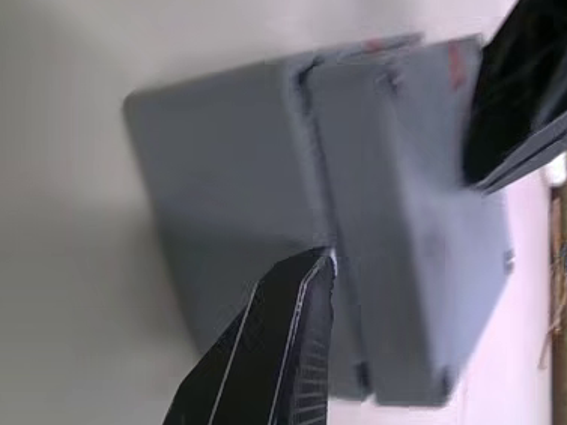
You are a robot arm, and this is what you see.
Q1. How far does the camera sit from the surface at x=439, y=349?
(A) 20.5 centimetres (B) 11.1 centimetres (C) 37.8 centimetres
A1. B

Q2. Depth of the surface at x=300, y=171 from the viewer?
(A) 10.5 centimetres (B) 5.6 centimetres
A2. A

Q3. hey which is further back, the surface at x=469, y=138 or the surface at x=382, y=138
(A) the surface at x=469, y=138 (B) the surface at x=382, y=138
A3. A

